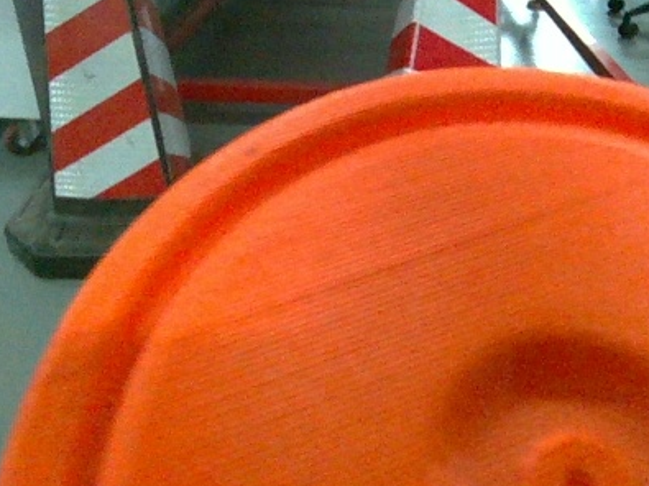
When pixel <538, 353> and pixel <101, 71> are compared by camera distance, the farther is pixel <101, 71>.
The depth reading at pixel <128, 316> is 0.096 meters.
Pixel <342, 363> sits 0.089 meters from the camera.
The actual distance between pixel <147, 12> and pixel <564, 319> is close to 1.035 meters.
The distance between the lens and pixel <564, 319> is 0.088 meters.
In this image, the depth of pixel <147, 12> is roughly 1.007 meters.
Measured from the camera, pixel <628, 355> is 0.085 meters away.
